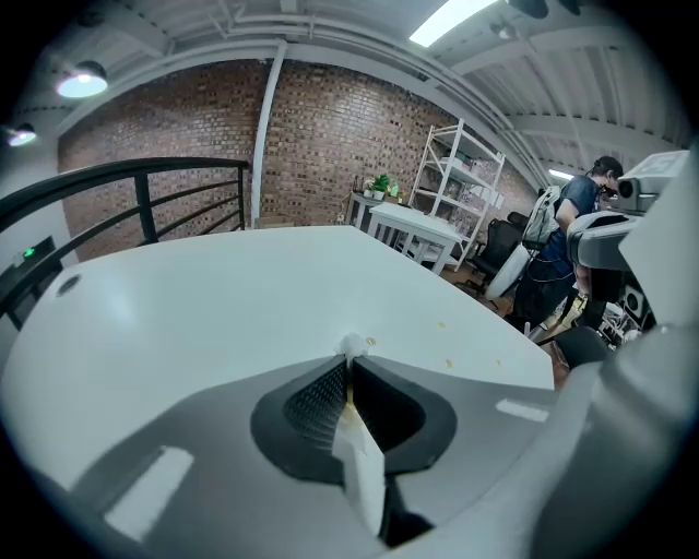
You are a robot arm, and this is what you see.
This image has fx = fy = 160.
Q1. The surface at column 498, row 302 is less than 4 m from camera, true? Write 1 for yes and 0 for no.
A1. 1

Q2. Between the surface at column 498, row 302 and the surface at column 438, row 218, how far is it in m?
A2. 1.52

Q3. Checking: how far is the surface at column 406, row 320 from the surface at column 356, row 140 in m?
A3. 2.35

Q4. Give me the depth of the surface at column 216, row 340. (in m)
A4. 0.13

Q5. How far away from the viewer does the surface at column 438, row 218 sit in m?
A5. 2.03

